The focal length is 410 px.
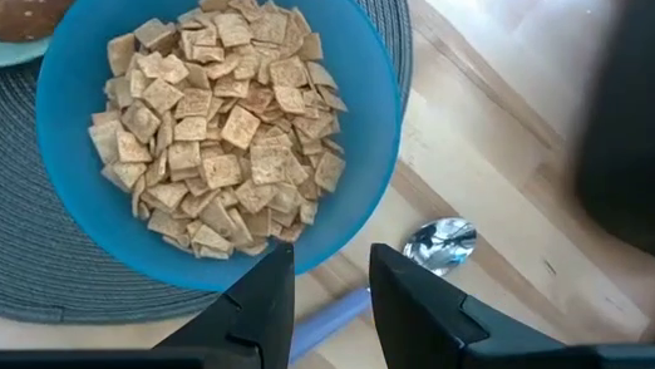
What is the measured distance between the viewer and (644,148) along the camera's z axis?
245 mm

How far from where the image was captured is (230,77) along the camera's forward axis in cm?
23.3

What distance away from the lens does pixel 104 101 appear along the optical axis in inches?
8.78

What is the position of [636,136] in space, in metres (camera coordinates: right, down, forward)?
(0.185, -0.029, 0.254)

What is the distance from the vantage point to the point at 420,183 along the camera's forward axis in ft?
0.96

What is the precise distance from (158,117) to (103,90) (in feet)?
0.11

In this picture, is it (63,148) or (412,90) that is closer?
(63,148)

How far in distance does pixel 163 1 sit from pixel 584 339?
0.36 m

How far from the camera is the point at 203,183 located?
0.22 m

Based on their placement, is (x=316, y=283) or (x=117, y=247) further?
(x=316, y=283)

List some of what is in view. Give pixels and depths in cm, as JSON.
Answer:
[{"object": "small spoon", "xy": [441, 244], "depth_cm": 27.1}, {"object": "small blue bowl", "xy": [217, 111], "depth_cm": 22.9}]

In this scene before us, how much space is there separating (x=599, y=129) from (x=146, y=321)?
0.33 m

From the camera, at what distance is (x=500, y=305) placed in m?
0.29

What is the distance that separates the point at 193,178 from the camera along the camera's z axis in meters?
0.22

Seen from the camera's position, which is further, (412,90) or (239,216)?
(412,90)

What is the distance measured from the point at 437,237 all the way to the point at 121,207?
19.3 centimetres

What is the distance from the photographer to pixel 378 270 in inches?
3.86

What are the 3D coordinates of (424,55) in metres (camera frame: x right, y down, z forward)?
(0.071, -0.094, 0.307)
